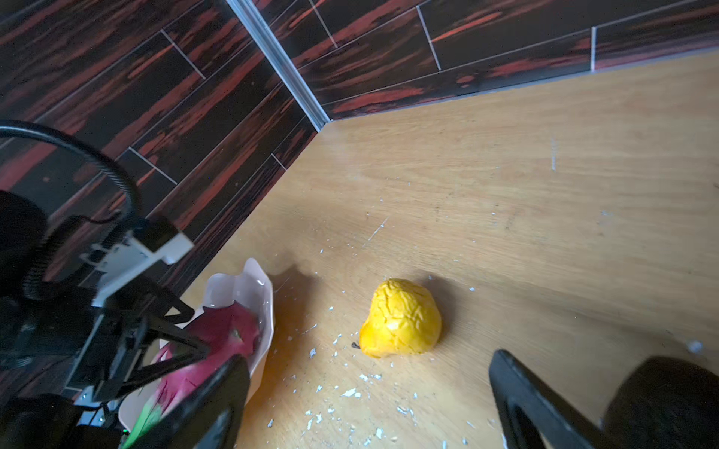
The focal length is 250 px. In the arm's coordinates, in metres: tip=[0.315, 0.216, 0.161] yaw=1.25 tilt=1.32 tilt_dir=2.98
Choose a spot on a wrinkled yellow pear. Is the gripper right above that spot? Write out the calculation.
Wrinkled yellow pear: pixel (403, 324)
Going straight down, the gripper lands at: (475, 438)
Error right in the picture: about -0.025 m
Error up in the picture: about 0.063 m
Picture right, in the arm's axes = (cos(yaw), sin(yaw)) = (cos(1.25), sin(1.25)) = (0.315, 0.949)
Picture up, in the arm's axes = (-sin(yaw), cos(yaw)) = (-0.949, 0.315)
Move = error right * picture right + error up * picture up = -0.025 * (0.315, 0.949) + 0.063 * (-0.949, 0.315) = (-0.068, -0.004) m
Target = tip + move = (0.315, 0.216) + (-0.068, -0.004) = (0.247, 0.212) m
Distance to move = sqrt((-0.068)^2 + (-0.004)^2) = 0.068 m
Lined up (within 0.02 m)? 0.068 >= 0.02, so no
